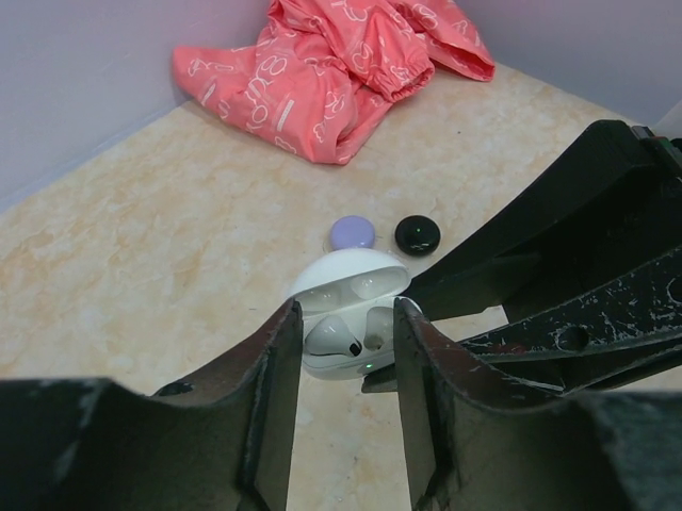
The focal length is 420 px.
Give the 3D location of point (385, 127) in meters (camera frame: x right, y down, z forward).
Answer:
(0.052, -0.175, 0.563)

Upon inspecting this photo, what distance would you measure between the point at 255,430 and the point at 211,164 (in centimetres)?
51.6

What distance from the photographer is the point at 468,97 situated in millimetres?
588

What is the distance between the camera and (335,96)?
50.7 cm

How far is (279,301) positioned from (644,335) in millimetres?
348

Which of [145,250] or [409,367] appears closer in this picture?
[409,367]

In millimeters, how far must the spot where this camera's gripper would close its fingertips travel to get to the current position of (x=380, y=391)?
40

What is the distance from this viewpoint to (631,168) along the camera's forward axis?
122mm

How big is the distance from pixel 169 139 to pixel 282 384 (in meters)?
0.555

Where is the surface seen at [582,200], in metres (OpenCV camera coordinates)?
(0.076, -0.018, 0.133)

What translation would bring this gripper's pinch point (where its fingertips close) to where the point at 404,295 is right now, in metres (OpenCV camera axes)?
(0.022, -0.004, 0.013)

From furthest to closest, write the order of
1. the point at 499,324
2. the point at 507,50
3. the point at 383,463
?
the point at 507,50 → the point at 499,324 → the point at 383,463

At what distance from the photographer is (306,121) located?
1.664 ft

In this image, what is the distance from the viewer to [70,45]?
48.3 centimetres

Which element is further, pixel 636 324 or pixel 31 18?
pixel 31 18

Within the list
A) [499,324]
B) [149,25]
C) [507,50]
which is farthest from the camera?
[507,50]

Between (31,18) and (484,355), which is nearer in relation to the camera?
(484,355)

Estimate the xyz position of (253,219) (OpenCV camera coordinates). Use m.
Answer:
(-0.109, -0.043, 0.488)

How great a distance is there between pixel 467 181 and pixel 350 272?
398 mm

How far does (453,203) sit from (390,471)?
0.292 meters

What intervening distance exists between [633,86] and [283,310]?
64.6 centimetres

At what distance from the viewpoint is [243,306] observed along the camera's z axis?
42.7cm

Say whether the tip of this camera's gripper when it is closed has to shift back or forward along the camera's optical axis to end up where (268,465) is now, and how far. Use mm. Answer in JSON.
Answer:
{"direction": "back", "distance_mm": 65}

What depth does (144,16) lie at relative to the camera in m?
0.521

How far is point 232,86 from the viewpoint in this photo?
539 millimetres

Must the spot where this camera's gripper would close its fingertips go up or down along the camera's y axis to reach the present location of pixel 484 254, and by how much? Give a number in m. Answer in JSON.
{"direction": "up", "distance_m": 0.020}

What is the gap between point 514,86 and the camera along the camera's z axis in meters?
0.596
